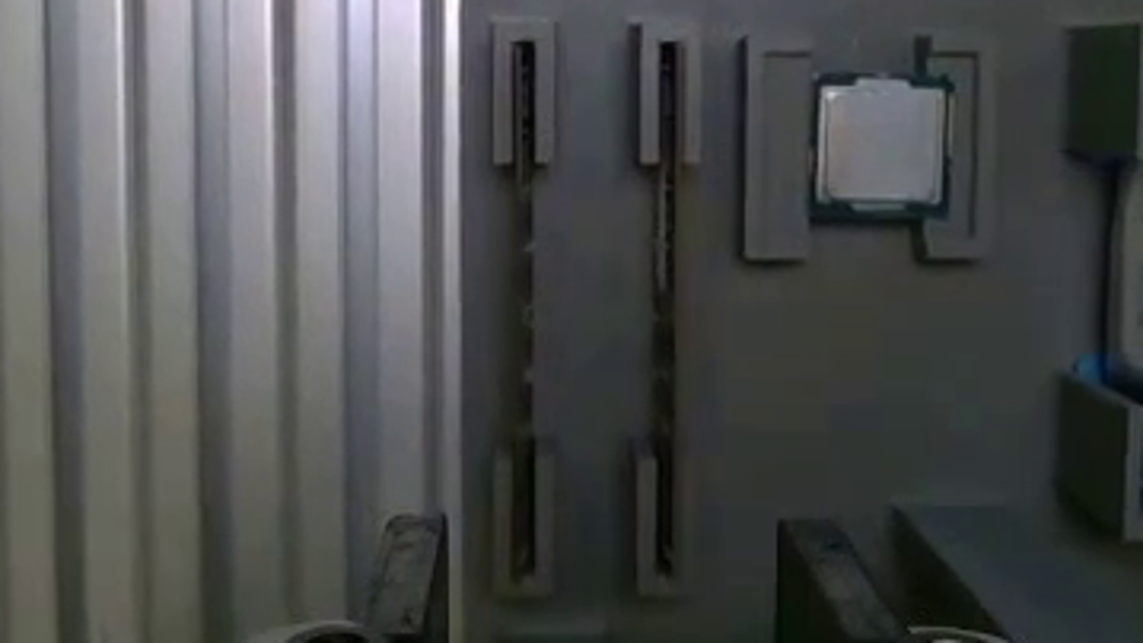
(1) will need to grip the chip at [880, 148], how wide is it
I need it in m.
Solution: 0.033 meters.
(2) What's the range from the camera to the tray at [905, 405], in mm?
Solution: 335 millimeters.
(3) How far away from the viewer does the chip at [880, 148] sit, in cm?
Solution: 31.9 centimeters.
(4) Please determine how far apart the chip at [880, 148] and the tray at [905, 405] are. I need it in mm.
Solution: 72 millimeters.
